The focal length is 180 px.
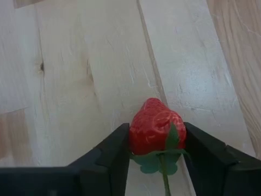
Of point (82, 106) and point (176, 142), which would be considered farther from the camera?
point (82, 106)

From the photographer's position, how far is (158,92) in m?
0.114

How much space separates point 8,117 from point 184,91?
122mm

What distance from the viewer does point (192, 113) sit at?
11.0 cm

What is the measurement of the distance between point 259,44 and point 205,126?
0.210 ft

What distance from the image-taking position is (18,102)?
126 millimetres

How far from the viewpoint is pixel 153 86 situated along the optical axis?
11.5cm

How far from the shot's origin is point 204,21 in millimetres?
116

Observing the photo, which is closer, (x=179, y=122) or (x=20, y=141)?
(x=179, y=122)

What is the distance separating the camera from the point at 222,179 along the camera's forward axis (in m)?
0.059

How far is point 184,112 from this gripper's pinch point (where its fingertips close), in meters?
0.021

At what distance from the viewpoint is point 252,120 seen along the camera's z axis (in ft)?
0.346

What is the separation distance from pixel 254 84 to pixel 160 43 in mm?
65

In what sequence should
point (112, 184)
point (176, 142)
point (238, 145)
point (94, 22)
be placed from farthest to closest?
point (94, 22), point (238, 145), point (176, 142), point (112, 184)

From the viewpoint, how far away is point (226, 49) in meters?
0.112

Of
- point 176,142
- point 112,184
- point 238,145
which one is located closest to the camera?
point 112,184

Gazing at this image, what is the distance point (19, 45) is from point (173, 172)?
0.136m

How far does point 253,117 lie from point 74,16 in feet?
0.450

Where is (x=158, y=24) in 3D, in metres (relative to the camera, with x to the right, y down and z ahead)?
(0.019, -0.050, 0.119)

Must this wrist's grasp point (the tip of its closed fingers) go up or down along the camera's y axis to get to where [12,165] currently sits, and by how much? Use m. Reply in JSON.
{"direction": "down", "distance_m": 0.026}

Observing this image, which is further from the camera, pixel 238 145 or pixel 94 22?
pixel 94 22

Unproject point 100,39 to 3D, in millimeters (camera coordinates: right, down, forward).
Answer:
(-21, -40, 123)

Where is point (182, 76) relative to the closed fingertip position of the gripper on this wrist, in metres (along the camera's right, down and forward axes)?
(0.018, -0.034, 0.005)

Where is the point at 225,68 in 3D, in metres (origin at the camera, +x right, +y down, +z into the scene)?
(0.061, -0.019, 0.111)

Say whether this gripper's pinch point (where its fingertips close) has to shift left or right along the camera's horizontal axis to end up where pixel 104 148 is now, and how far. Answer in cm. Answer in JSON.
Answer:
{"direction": "left", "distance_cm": 2.7}

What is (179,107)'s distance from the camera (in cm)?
11.2
